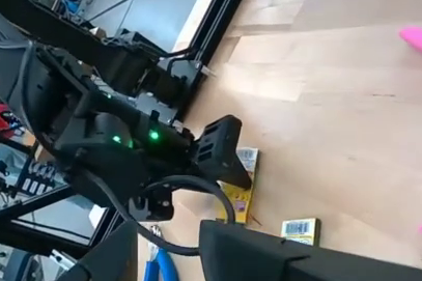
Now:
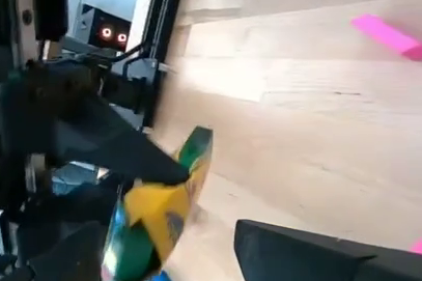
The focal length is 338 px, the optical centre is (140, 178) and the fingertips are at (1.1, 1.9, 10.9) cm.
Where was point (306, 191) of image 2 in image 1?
[330, 176]
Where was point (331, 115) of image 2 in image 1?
[364, 113]
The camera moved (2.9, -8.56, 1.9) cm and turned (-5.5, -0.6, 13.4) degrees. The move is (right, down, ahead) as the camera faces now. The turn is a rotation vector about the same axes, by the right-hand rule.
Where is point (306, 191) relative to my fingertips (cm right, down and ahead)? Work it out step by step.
In image 1: (330, 176)
Lens distortion: small
Corrected for the turn = (330, 176) rotated by (5.5, 0.6, -13.4) degrees = (327, 98)
Disparity in y = 98 - 191 = -93 px
Pixels from centre = 98 - 178 = -80 px
Depth = (focal length * move down - pixels from centre * move ahead) / disparity = (338 * (-8.56) - (-80) * 1.9) / (-93) = (-2893.28 - (-152)) / (-93) = -2741.28 / (-93) = 29.5 cm
Right of the camera = (x - centre x) * depth / focal length = (306 - 140) * 29.5 / 338 = 14.5 cm
Down from the camera = (y - centre y) * depth / focal length = (191 - 178) * 29.5 / 338 = 1.1 cm
From the fingertips = (right, down, depth) - fingertips = (14.5, 1.1, 29.5) - (1.1, 1.9, 10.9) = (13.4, -0.8, 18.6) cm
Between the fingers? no
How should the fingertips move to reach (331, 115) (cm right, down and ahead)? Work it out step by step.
In image 1: (364, 113)
Lens distortion: small
Corrected for the turn = (364, 113) rotated by (5.5, 0.6, -13.4) degrees = (350, 25)
Disparity in y = 25 - 115 = -90 px
Pixels from centre = 25 - 178 = -153 px
Depth = (focal length * move down - pixels from centre * move ahead) / disparity = (338 * (-8.56) - (-153) * 1.9) / (-90) = (-2893.28 - (-290.7)) / (-90) = -2602.58 / (-90) = 28.9 cm
Right of the camera = (x - centre x) * depth / focal length = (331 - 140) * 28.9 / 338 = 16.3 cm
Down from the camera = (y - centre y) * depth / focal length = (115 - 178) * 28.9 / 338 = -5.4 cm
From the fingertips = (right, down, depth) - fingertips = (16.3, -5.4, 28.9) - (1.1, 1.9, 10.9) = (15.2, -7.3, 18.0) cm
Between the fingers? no
